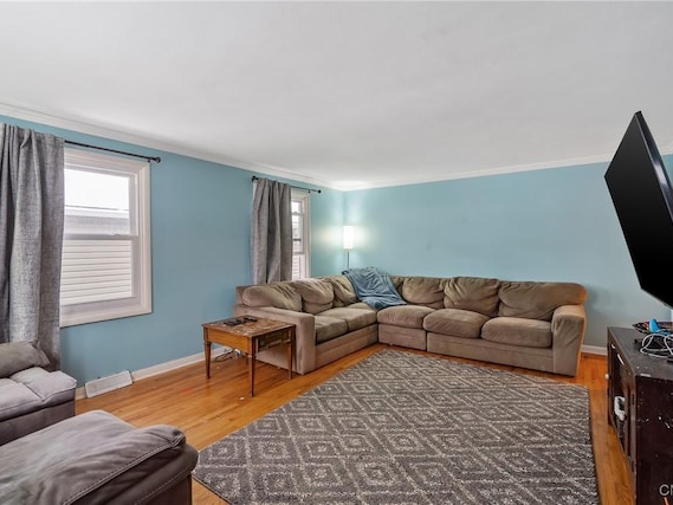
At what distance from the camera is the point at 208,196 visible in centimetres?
374

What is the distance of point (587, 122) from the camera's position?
2839mm

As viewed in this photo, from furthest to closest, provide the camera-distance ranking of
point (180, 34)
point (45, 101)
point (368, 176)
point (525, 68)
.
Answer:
point (368, 176) > point (45, 101) > point (525, 68) > point (180, 34)

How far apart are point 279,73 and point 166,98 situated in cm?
89

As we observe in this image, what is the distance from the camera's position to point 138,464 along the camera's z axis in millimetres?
1153

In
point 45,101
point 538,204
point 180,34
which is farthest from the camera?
point 538,204

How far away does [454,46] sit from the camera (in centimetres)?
175

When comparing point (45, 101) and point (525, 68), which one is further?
point (45, 101)

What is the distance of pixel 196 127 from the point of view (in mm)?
2876

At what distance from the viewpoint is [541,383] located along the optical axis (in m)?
3.10

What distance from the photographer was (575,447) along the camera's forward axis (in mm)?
2114

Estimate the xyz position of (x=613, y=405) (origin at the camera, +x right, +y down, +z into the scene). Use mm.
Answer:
(1828, 1010, 2312)

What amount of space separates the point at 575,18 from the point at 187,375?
148 inches

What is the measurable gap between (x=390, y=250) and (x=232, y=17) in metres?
4.25

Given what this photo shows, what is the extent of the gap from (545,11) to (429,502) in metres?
2.29

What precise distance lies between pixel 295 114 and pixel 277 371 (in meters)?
2.40

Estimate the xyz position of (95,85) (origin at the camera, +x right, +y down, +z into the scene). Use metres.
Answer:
(-1.52, -1.05, 2.12)

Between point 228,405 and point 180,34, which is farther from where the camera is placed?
point 228,405

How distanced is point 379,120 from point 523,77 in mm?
1036

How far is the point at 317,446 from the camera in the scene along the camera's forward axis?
211 centimetres

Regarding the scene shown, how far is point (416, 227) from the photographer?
515 cm

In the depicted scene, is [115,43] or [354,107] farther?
[354,107]

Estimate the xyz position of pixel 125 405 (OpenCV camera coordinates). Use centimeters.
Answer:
(-166, 120, 265)
